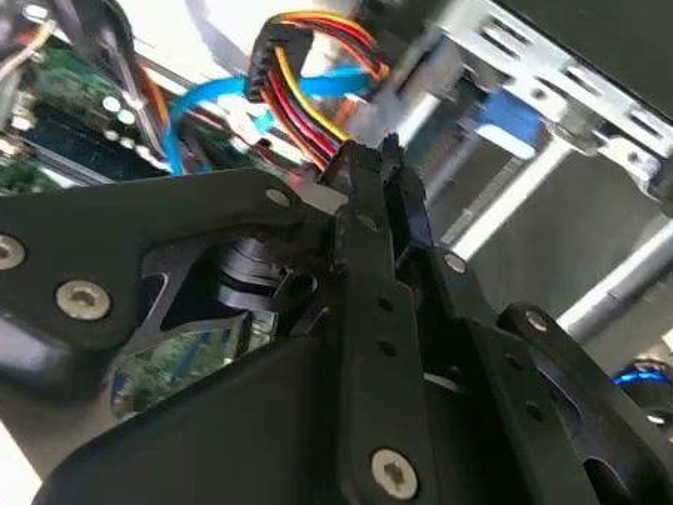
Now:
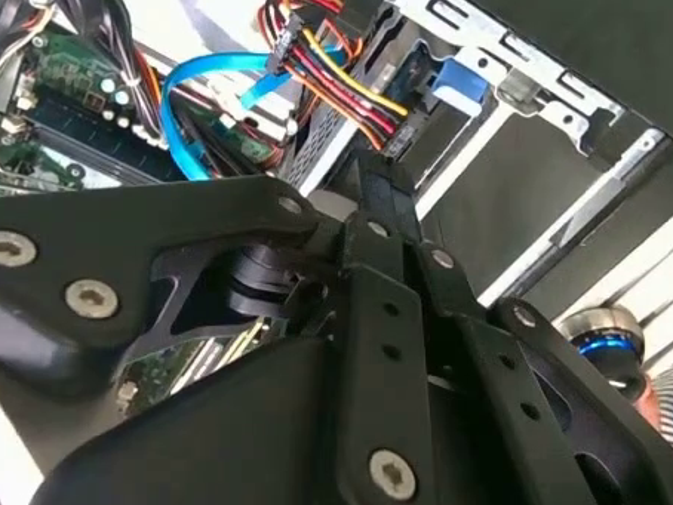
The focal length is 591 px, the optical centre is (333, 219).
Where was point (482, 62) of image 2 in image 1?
[537, 93]
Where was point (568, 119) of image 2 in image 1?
[634, 156]
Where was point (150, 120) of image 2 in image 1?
[156, 142]
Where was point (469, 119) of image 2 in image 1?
[518, 159]
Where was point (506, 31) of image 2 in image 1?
[569, 59]
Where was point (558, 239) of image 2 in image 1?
[616, 291]
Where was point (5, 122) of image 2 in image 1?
[1, 142]
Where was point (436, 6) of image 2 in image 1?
[487, 28]
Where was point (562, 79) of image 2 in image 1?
[633, 113]
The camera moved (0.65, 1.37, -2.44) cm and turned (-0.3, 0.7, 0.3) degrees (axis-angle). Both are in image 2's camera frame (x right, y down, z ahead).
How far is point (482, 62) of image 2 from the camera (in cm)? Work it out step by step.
In image 1: (537, 93)
Lens distortion: small
With the camera's turn undone = (537, 93) rotated by (0.3, -0.7, -0.3) degrees = (529, 89)
Shift in x = 529 − 482 = 47 px
Pixels from centre = 529 − 333 = 196 px
Depth = (focal length × move right − pixels from centre × move ahead) / shift = (591 × 0.65 − 196 × (-2.44)) / 47 = (384.15 − (-478.24)) / 47 = 862.39 / 47 = 18.3 cm
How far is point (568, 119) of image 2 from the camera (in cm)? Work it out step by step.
In image 1: (634, 156)
Lens distortion: small
With the camera's turn undone = (634, 156) rotated by (0.3, -0.7, -0.3) degrees = (625, 152)
Shift in x = 625 − 568 = 57 px
Pixels from centre = 625 − 333 = 292 px
Depth = (focal length × move right − pixels from centre × move ahead) / shift = (591 × 0.65 − 292 × (-2.44)) / 57 = (384.15 − (-712.48)) / 57 = 1096.63 / 57 = 19.2 cm
